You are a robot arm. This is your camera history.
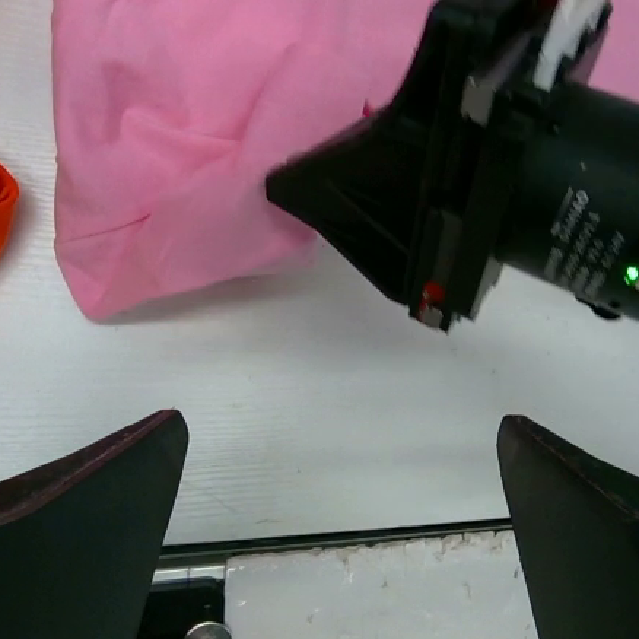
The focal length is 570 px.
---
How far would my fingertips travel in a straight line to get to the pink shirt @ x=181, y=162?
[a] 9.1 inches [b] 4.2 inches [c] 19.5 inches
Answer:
a
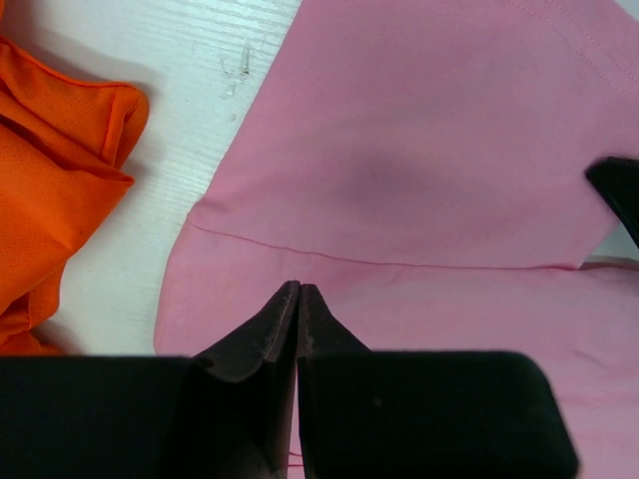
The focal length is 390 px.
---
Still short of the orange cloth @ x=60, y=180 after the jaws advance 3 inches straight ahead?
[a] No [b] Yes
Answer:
a
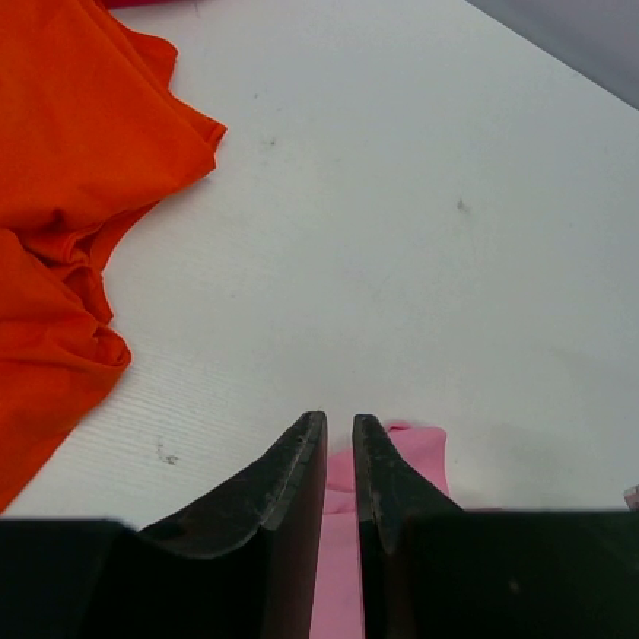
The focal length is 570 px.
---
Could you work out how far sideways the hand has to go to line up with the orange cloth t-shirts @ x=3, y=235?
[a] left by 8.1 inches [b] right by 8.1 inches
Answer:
a
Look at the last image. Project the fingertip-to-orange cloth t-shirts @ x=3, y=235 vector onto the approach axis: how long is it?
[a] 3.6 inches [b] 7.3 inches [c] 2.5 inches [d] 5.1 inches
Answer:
b
